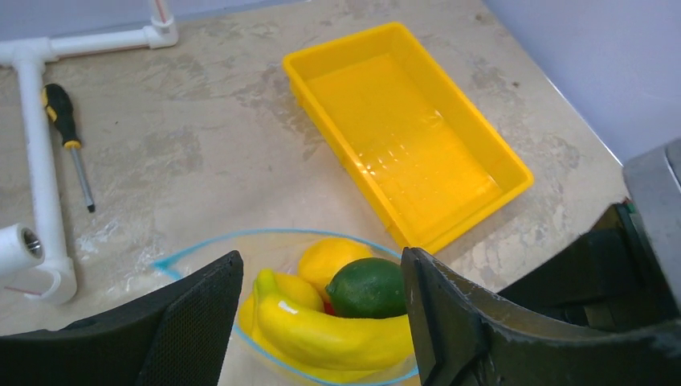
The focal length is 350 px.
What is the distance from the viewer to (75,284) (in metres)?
0.393

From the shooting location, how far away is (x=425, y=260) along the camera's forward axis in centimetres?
12.6

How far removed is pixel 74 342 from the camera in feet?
0.160

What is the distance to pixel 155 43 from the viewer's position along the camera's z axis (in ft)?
1.818

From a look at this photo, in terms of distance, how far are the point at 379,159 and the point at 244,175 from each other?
0.699ft

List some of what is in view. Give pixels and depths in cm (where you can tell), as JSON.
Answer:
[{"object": "yellow banana", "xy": [337, 338], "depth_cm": 22.9}, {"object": "dark green lime", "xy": [370, 288], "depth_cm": 26.9}, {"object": "lemon", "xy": [328, 256]}, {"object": "screwdriver", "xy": [68, 137], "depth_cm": 46.1}, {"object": "teal-blue zipper", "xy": [242, 233], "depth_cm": 47.0}]

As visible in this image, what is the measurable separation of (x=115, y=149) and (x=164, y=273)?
19.7 cm

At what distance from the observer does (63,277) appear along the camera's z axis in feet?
1.222

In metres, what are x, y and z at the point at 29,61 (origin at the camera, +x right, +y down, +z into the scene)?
(-0.448, -0.190, 0.483)

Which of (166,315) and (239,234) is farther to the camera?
(239,234)

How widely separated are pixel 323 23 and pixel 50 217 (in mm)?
545

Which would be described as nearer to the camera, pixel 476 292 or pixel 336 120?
pixel 476 292

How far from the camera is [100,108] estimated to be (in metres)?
0.505

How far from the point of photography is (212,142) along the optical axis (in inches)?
20.39

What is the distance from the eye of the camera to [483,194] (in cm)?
57.4

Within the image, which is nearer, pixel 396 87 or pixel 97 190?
pixel 97 190

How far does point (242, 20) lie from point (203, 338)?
0.670 metres

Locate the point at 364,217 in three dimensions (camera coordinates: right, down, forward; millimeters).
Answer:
(27, 32, 516)
